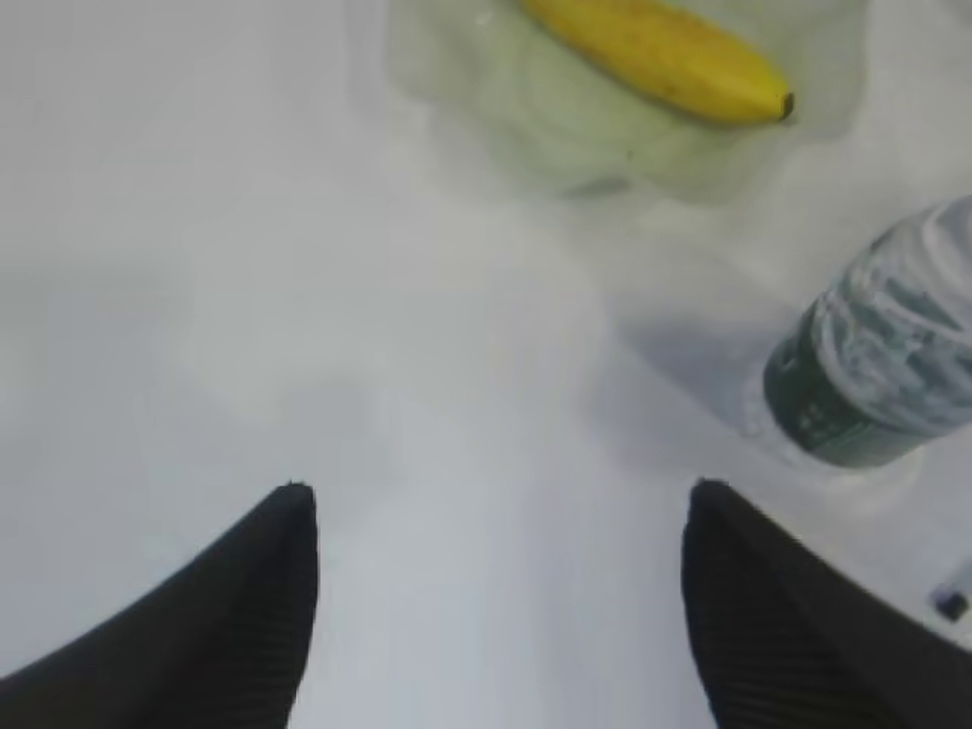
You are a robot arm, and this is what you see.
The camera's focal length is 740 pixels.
sideways and up-down gripper shift to the banana - 3.0 inches to the right, 2.8 inches up
gripper tip distance to the bottle - 5.9 inches
TCP advance needed to reach the banana - 10.4 inches
